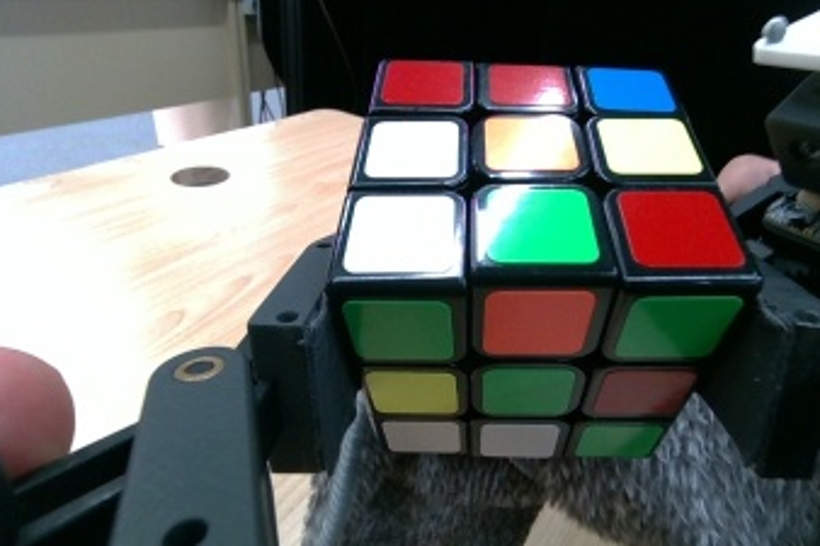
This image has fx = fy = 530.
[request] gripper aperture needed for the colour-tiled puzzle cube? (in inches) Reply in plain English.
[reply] I'd put it at 2.4 inches.
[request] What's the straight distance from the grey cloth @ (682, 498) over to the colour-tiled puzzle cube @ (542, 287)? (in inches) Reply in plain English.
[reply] 3.4 inches
